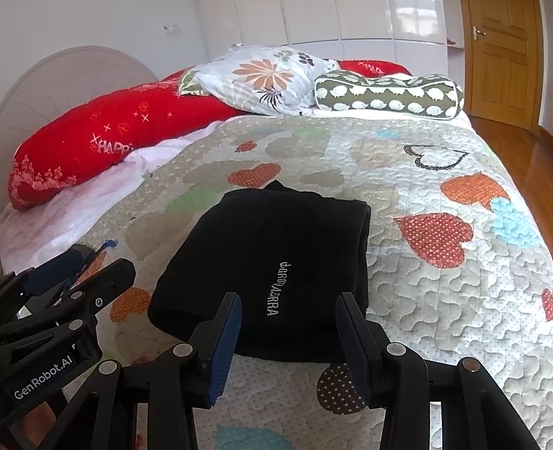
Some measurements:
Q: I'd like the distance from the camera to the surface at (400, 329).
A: 18.1 centimeters
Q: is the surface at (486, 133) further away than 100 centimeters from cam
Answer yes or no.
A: yes
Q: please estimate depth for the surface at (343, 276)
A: 19.7 centimeters
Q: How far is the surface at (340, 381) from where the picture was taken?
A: 16.1 centimeters
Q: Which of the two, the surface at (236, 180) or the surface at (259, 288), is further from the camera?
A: the surface at (236, 180)
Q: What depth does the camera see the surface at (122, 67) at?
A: 133.9 centimeters
